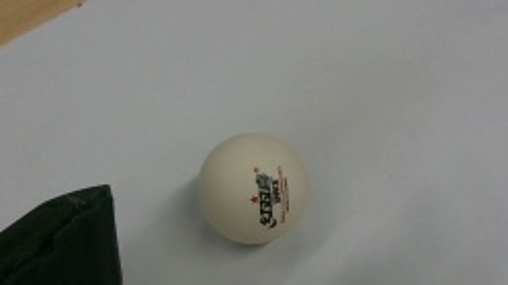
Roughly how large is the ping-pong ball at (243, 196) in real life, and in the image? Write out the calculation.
Actual size ≈ 3.8 cm
Edge pixels: (213, 227), (289, 150)
Apparent size = √((289 - 213)² + (227 - 150)²) = 108 px
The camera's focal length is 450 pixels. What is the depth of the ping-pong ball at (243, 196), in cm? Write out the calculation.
Distance = focal length · actual size / apparent size = 450 · 3.8 / 108 = 15.8 cm
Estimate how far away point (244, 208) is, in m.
0.15
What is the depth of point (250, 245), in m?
0.17
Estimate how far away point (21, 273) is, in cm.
6.2
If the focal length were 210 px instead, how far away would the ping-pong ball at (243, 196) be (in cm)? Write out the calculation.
Distance = focal length · actual size / apparent size = 210 · 3.8 / 108 = 7.4 cm
